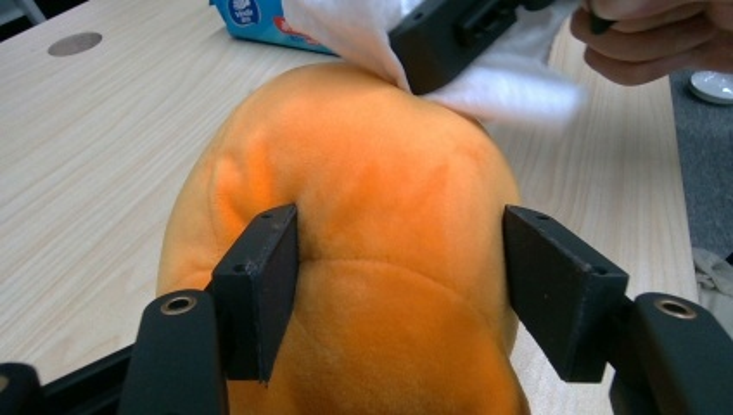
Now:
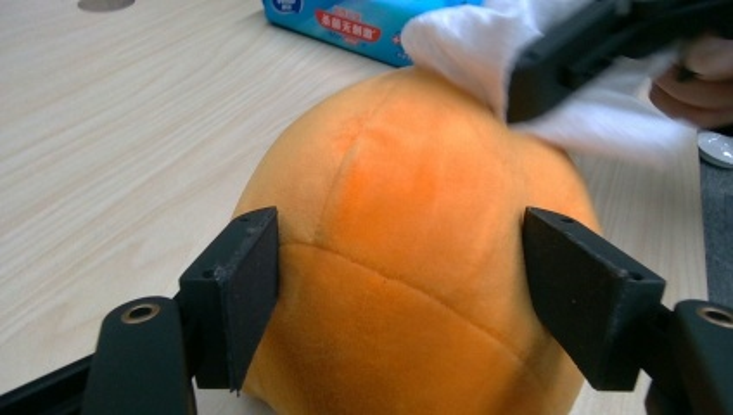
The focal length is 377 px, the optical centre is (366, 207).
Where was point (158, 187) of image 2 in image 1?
[142, 215]
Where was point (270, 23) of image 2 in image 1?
[234, 37]
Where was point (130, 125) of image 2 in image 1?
[110, 159]
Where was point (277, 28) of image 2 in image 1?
[241, 41]
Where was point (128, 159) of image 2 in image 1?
[112, 193]
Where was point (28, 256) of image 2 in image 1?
[28, 299]
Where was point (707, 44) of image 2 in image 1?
out of view
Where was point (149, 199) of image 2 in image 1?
[135, 227]
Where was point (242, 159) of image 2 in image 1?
hidden
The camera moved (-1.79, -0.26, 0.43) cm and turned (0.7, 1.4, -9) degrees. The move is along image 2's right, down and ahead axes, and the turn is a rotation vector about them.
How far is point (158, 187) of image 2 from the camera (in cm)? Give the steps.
Same point in image 1: (142, 215)
Lens distortion: small
Corrected for the turn = (142, 215) rotated by (-0.7, -1.4, 9) degrees = (131, 183)
Shift in x = 131 - 158 = -27 px
Pixels from centre = 131 - 366 = -235 px
Depth = (focal length * move right - pixels from centre * move ahead) / shift = (377 * (-1.79) - (-235) * 0.43) / (-27) = (-674.83 - (-101.05)) / (-27) = -573.78 / (-27) = 21.3 cm
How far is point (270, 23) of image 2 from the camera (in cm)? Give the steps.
Same point in image 1: (234, 37)
Lens distortion: small
Corrected for the turn = (234, 37) rotated by (-0.7, -1.4, 9) degrees = (252, 22)
Shift in x = 252 - 270 = -18 px
Pixels from centre = 252 - 366 = -114 px
Depth = (focal length * move right - pixels from centre * move ahead) / shift = (377 * (-1.79) - (-114) * 0.43) / (-18) = (-674.83 - (-49.02)) / (-18) = -625.81 / (-18) = 34.8 cm
